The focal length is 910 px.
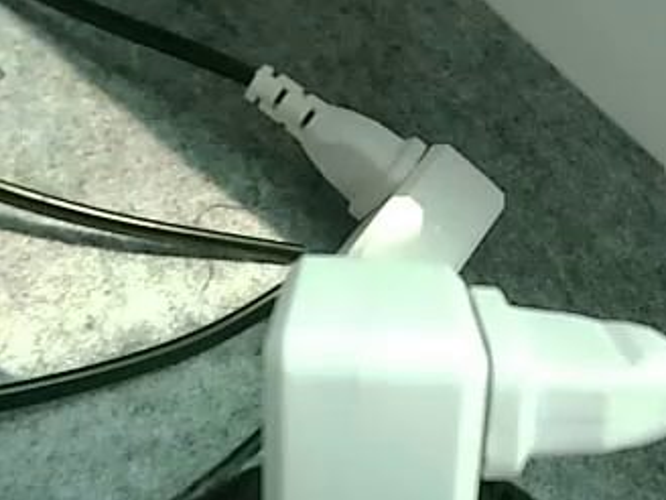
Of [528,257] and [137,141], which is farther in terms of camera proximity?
[528,257]

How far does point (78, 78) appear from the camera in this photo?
0.660 ft

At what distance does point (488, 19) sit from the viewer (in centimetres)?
25.7

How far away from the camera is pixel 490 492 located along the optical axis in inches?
4.54

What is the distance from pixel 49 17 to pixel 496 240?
0.12m

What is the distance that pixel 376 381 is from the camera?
0.10m

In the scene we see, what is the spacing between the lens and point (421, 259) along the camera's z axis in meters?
0.19

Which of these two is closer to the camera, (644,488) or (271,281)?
(271,281)

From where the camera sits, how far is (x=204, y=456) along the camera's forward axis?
18.2cm

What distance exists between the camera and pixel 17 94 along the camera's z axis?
0.20m

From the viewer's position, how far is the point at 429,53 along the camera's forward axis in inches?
9.62

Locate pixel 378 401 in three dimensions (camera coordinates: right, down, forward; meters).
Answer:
(0.005, 0.016, 0.096)

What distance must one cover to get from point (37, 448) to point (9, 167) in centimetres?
5.6

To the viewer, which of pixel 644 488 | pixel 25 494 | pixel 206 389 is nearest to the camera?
pixel 25 494

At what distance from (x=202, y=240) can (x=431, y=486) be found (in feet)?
0.36

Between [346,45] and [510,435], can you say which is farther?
[346,45]

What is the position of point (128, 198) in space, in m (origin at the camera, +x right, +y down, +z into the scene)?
(-0.042, -0.011, 0.196)

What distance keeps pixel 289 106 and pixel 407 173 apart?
0.03 m

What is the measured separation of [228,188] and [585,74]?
11.2cm

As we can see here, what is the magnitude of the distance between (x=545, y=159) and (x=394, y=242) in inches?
2.96

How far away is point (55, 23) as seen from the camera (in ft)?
0.67

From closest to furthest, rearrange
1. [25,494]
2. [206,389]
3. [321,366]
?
[321,366] → [25,494] → [206,389]

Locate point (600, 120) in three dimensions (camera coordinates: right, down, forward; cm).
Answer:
(7.7, -3.7, 26.2)
